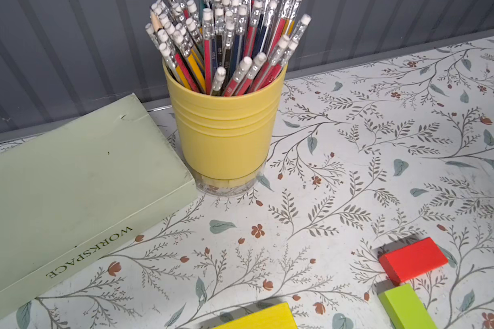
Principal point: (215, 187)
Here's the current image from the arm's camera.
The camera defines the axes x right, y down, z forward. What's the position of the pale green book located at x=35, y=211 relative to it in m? (-0.204, 0.024, 0.305)
